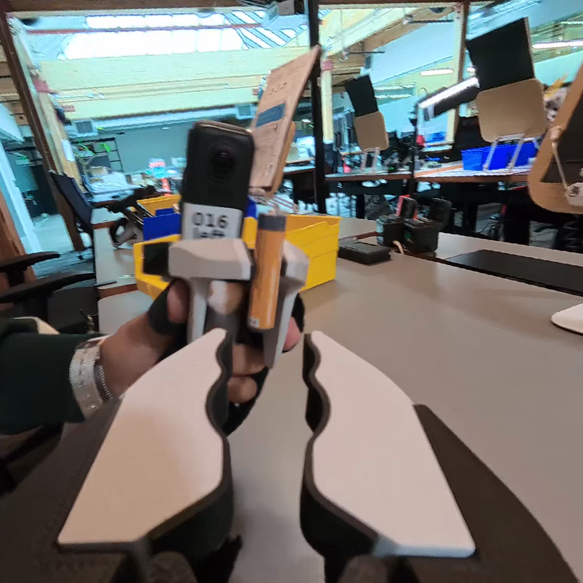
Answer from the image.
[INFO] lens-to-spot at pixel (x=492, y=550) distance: 5.9 cm
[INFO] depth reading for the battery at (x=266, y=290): 14.5 cm
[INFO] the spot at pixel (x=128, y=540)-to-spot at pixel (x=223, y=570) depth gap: 13.7 cm
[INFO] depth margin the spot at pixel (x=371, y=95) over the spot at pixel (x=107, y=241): 141.5 cm
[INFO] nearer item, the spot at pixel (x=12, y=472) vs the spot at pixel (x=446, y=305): The spot at pixel (x=446, y=305)
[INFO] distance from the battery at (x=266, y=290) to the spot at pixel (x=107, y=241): 141.3 cm
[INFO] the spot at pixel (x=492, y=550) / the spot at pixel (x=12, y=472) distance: 161.5 cm
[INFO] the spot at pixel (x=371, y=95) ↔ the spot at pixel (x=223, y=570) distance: 299.6 cm
